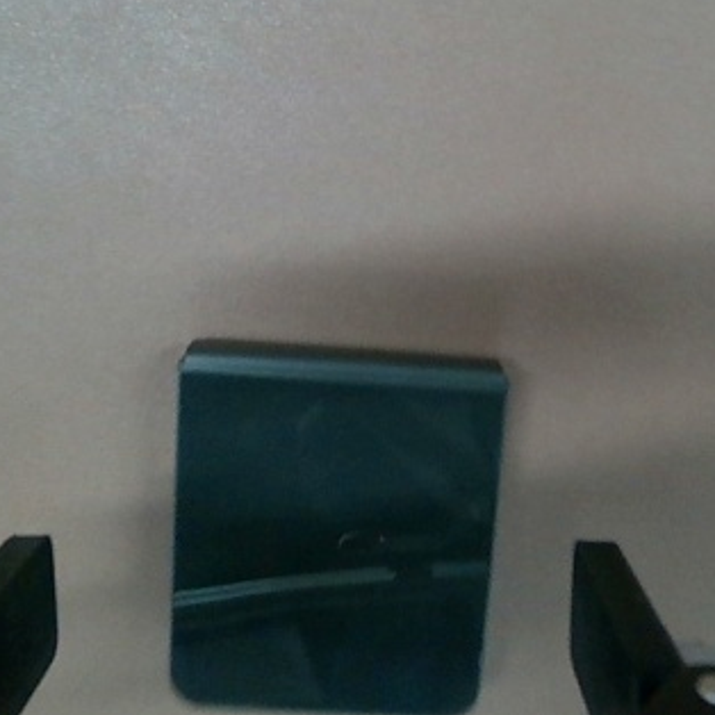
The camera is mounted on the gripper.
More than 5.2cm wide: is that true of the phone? Yes.
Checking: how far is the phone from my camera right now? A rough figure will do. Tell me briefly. The distance between the lens and the phone is 19cm.
